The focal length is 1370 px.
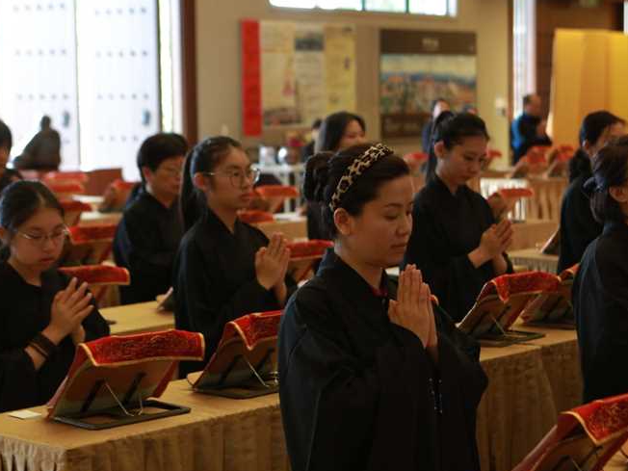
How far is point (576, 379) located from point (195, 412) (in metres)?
1.57

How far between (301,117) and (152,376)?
41.7ft

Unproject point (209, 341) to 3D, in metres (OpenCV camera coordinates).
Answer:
(-0.34, 0.35, 4.47)

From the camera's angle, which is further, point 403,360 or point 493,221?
point 493,221

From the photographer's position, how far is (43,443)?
3114 mm

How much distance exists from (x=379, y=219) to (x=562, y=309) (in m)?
2.16

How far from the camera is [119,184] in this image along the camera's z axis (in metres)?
9.94

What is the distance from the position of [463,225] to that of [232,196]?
38.1 inches

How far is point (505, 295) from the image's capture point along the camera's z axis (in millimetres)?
4273

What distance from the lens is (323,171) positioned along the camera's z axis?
9.73 ft

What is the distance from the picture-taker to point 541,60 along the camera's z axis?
68.4ft

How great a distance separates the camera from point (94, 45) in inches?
576

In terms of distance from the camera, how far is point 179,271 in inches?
183

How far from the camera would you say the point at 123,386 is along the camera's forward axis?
11.2 ft

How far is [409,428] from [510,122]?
17.1 meters

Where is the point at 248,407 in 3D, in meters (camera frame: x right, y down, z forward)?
(-0.17, 0.44, 3.51)

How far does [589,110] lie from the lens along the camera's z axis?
66.6 feet

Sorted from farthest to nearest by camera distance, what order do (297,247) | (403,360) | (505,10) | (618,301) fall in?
1. (505,10)
2. (297,247)
3. (618,301)
4. (403,360)

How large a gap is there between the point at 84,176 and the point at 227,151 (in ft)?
23.2

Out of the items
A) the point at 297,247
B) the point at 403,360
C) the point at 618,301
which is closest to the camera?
the point at 403,360

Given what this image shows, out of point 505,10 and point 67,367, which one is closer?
point 67,367

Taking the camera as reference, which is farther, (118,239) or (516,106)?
(516,106)

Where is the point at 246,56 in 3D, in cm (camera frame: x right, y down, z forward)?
(-76, -201, 1539)
